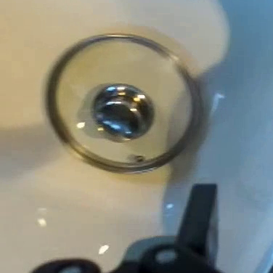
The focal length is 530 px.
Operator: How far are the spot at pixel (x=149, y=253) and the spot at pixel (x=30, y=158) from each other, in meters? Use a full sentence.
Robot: A string stretched from the spot at pixel (x=149, y=253) to the spot at pixel (x=30, y=158) would measure 0.514 m.
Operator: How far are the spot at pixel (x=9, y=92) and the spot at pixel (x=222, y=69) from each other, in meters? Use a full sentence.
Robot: A string stretched from the spot at pixel (x=9, y=92) to the spot at pixel (x=222, y=69) would measure 0.220 m.
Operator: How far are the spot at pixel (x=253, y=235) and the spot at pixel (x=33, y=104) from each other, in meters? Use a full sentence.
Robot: A string stretched from the spot at pixel (x=253, y=235) to the spot at pixel (x=33, y=104) would measure 0.280 m.
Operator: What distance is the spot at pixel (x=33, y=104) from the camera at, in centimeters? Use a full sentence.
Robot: The spot at pixel (x=33, y=104) is at a depth of 59.5 cm.
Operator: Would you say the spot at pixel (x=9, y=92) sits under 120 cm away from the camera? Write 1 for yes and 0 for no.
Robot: 1
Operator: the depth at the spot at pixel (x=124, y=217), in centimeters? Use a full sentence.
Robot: Measured from the camera, the spot at pixel (x=124, y=217) is 62.7 cm away.
